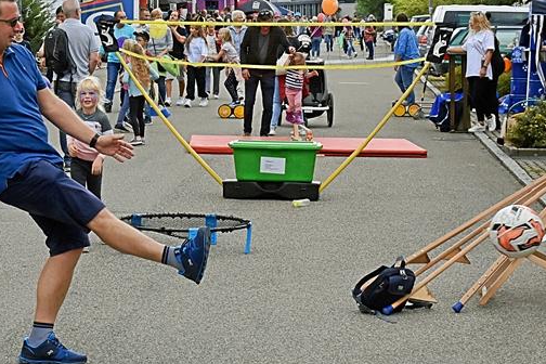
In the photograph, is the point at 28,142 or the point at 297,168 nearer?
the point at 28,142

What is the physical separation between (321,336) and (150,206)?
5.16 metres

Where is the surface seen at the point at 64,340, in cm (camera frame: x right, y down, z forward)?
(-109, 83, 722)

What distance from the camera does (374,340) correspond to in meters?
7.49

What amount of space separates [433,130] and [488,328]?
553 inches

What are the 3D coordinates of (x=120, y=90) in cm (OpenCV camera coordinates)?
(-251, -151, 2267)

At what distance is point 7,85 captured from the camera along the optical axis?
656 centimetres

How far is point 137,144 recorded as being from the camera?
18215mm

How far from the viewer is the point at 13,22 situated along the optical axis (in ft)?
21.7

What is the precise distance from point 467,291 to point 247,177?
15.5 feet

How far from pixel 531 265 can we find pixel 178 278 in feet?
8.26

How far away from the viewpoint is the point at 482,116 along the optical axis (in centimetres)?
2164

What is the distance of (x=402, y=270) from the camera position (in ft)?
26.8

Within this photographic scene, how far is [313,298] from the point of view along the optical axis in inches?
337

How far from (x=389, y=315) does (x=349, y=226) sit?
3454mm

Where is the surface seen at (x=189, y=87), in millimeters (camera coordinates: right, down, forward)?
(-1696, -1918, 27930)

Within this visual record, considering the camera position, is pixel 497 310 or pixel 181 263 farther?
pixel 497 310

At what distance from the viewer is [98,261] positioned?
377 inches

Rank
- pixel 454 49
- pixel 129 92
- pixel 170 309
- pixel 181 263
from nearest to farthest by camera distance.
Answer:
1. pixel 181 263
2. pixel 170 309
3. pixel 129 92
4. pixel 454 49

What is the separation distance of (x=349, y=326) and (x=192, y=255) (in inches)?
66.5

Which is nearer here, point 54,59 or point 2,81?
point 2,81

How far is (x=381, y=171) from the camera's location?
15763mm

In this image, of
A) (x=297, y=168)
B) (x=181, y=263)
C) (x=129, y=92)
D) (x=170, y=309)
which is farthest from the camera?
(x=129, y=92)
